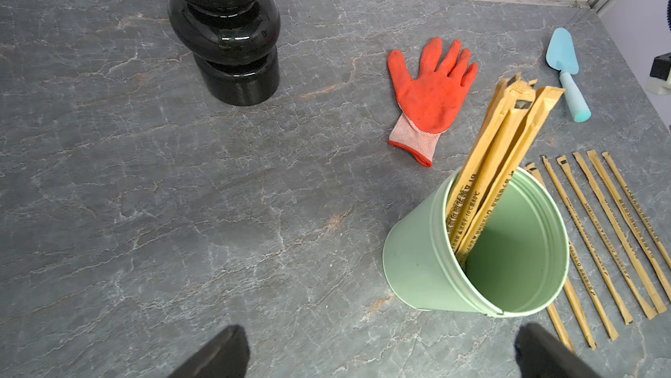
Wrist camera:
Reading the image line by line, starting at the top like a page of text, which of the orange-red glove or the mint-green cup comes later?
The mint-green cup
Is a left pan the correct fix for the mint-green cup being off-centre?
No
Coming at the orange-red glove from the side opposite the gripper: is that from the left or right in the image?
Right
In pixel coordinates where y counts downward from the top row, which of the orange-red glove or the mint-green cup has the larger y value?
The mint-green cup
Suppose a robot must pull the mint-green cup, not push it, so it ends up further off-centre in the image. Which side of the mint-green cup should the gripper hold, right or left?
Right
Does reaching the orange-red glove with the camera take a longer move than reaching the mint-green cup?
Yes
